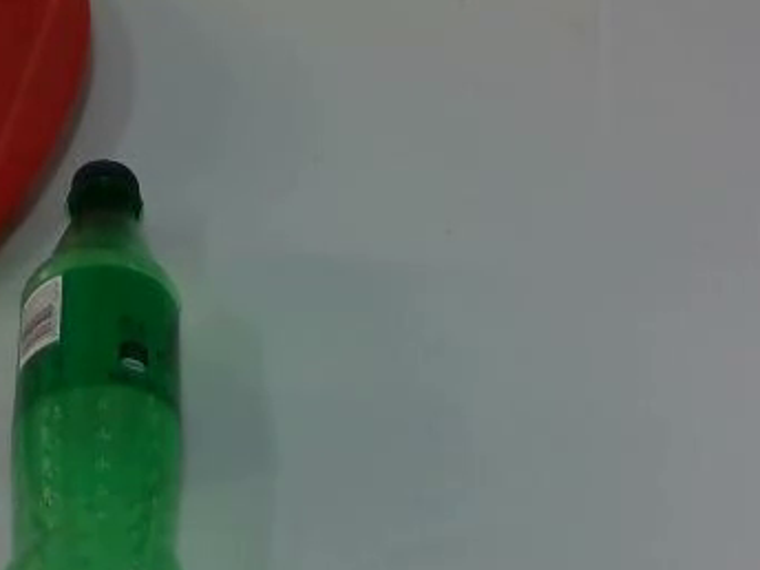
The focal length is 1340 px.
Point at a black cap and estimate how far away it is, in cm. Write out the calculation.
Pixel: (104, 186)
Opposite edges: (72, 187), (138, 189)
Size in pixels = sqrt((138 - 72)^2 + (189 - 187)^2) = 66 px
Real size: about 2.7 cm
Distance = focal length * real size / size in pixels = 1340 * 2.7 / 66 = 54.8 cm
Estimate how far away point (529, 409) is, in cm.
52.2
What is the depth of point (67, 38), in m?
0.671
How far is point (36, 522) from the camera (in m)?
0.435
